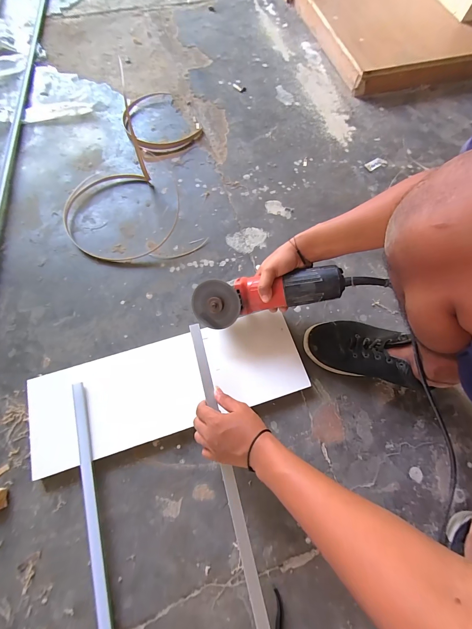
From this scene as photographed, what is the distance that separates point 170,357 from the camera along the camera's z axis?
1.748 feet

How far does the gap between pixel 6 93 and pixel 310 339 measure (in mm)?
1113

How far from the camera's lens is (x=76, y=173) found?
27.68 inches

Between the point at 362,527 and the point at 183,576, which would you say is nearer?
the point at 362,527

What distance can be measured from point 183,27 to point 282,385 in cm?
121.7

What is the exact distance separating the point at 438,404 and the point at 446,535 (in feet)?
0.689

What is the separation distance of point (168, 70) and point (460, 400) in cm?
119.1

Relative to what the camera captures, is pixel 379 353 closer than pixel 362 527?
No

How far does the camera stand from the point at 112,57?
87.2 centimetres

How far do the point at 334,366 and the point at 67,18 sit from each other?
1.477 meters

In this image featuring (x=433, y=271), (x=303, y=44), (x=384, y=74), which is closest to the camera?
(x=433, y=271)

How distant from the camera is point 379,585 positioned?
0.674 ft

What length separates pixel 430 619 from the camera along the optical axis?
0.182 meters

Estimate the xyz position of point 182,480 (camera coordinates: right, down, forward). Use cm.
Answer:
(-9.2, 28.7, 46.9)

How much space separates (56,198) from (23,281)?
239 mm

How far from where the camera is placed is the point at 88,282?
59.9cm

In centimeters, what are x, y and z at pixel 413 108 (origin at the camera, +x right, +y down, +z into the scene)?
(53.8, -62.4, 82.2)

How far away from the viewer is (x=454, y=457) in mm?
490

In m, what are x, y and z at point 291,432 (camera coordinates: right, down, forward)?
(0.103, 0.217, 0.500)

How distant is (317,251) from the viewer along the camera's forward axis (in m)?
0.453

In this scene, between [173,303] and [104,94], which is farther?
[104,94]

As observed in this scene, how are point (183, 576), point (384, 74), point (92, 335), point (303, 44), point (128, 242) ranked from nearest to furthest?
point (183, 576), point (92, 335), point (128, 242), point (384, 74), point (303, 44)

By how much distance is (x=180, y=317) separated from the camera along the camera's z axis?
0.574 m
